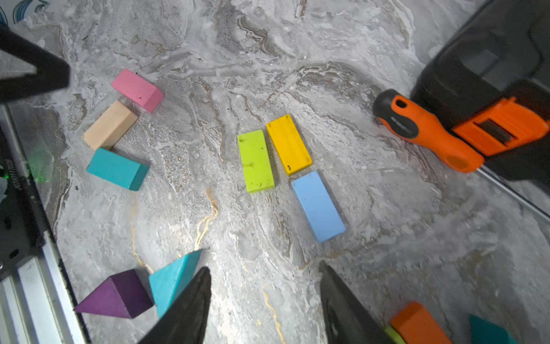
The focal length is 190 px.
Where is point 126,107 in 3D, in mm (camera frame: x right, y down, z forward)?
(-176, -71, 243)

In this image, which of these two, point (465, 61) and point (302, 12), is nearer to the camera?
point (465, 61)

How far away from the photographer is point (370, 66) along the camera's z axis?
0.789ft

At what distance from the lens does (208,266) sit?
0.635 ft

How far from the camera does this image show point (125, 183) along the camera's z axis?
8.27 inches

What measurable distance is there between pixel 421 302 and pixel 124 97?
0.393 metres

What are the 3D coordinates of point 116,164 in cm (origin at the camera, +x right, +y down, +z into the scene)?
(-16.9, -0.4, 21.6)

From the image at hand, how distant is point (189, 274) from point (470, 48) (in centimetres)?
30.4

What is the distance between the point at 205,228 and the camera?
0.204 meters

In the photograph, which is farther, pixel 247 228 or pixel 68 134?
pixel 68 134

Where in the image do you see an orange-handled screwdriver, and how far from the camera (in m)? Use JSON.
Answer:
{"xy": [426, 131], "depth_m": 0.187}

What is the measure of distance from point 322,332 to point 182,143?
0.233 metres

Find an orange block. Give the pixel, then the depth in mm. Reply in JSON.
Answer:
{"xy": [417, 324], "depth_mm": 158}

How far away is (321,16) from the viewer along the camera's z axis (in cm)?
26.6

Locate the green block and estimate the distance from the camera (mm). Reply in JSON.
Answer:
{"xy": [255, 161], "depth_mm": 205}

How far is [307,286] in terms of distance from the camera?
0.184m

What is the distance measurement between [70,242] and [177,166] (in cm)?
13.6

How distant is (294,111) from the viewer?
0.232 m

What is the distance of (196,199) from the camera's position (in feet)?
0.695

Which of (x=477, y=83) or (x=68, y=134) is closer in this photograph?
(x=477, y=83)
